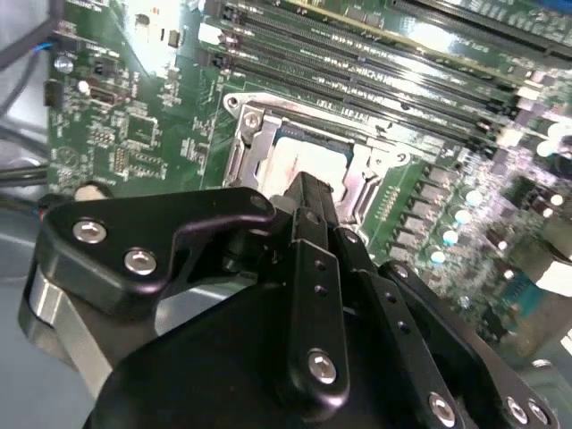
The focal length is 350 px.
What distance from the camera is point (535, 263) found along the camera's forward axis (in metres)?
0.198

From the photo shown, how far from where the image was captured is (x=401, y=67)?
17.3cm

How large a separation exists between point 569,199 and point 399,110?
0.375ft

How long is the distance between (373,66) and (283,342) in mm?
150

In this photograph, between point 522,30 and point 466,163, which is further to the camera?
point 466,163

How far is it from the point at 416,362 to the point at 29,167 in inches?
9.69

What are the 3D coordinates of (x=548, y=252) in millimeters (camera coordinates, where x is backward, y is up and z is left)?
(-195, -22, -147)

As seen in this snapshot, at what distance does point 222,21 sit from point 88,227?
12.4 centimetres

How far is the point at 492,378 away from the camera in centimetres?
8.3

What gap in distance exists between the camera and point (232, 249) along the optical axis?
0.107 metres

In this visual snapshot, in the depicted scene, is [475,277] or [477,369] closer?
[477,369]

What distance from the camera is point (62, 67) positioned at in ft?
0.592

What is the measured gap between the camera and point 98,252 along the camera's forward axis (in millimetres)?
67

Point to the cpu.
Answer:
(299,160)

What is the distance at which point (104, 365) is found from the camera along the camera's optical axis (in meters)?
0.061

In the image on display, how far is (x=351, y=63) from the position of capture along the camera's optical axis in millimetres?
173

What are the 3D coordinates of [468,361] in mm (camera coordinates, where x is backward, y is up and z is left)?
(-91, -39, -48)

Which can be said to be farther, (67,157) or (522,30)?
(67,157)
